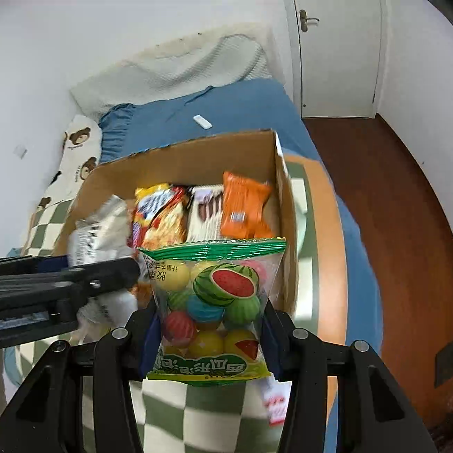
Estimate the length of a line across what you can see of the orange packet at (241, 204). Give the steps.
Physical size ≈ 5.6 cm
Edges: (222, 204), (263, 206)
Size in pixels = √((263 − 222)² + (206 − 204)²) = 41 px
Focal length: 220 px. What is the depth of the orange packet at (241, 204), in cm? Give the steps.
Depth = focal length × physical size ÷ size in pixels = 220 × 5.6 ÷ 41 = 30.0 cm
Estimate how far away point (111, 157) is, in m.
1.135
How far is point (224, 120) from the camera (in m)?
1.036
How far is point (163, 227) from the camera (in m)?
0.321
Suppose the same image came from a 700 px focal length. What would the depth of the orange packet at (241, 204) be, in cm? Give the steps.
Depth = focal length × physical size ÷ size in pixels = 700 × 5.6 ÷ 41 = 95.6 cm
